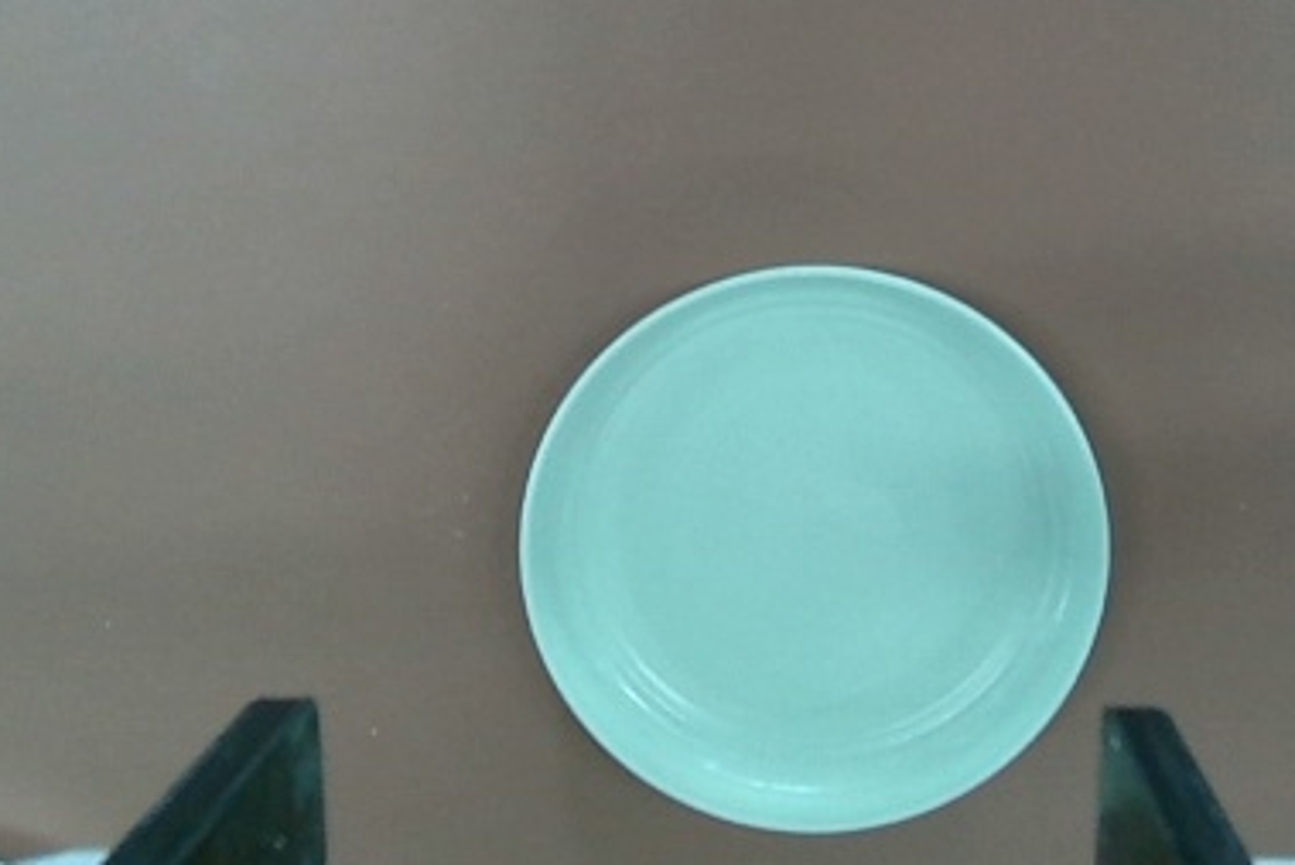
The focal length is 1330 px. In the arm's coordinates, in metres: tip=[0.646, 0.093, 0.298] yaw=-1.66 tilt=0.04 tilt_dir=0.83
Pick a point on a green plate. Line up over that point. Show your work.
Green plate: at (814, 545)
Spot straight below the gripper: (799, 349)
Error right in the picture ≈ 0.003 m
Error up in the picture ≈ -0.071 m
Picture right, in the arm's axes = (cos(yaw), sin(yaw)) = (cos(-1.66), sin(-1.66)) = (-0.089, -0.996)
Picture up, in the arm's axes = (-sin(yaw), cos(yaw)) = (0.996, -0.089)
Move = error right × picture right + error up × picture up = 0.003 × (-0.089, -0.996) + (-0.071) × (0.996, -0.089) = (-0.071, 0.003) m
Goal = tip + move = (0.646, 0.093) + (-0.071, 0.003) = (0.575, 0.096) m
Length of the move = √((-0.071)² + 0.003²) = 0.071 m
Lined up to begin with (within 0.02 m)? 0.071 ≥ 0.02, so no
